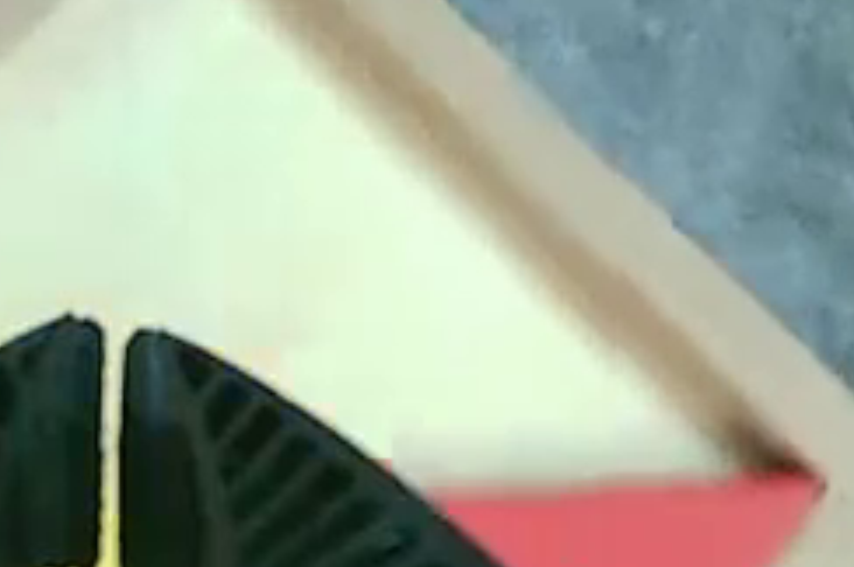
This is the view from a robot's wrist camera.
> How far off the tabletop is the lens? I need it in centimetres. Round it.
18
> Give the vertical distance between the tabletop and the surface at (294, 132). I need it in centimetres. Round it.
0
